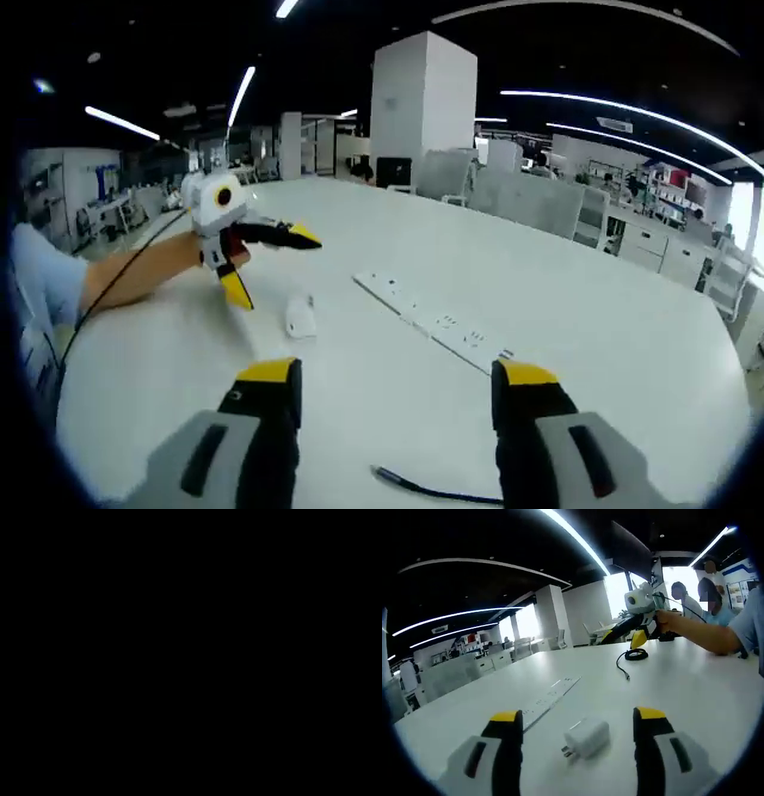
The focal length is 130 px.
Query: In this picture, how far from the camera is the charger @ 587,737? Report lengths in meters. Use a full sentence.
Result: The camera sees the charger @ 587,737 at a depth of 0.113 metres.
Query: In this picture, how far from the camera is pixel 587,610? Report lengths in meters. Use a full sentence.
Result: The camera sees pixel 587,610 at a depth of 4.685 metres.
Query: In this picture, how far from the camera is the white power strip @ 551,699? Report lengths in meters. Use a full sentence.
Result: The camera sees the white power strip @ 551,699 at a depth of 0.273 metres.
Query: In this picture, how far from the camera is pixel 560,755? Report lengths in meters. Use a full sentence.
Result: The camera sees pixel 560,755 at a depth of 0.123 metres.
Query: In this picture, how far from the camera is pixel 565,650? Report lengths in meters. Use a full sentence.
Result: The camera sees pixel 565,650 at a depth of 0.846 metres.
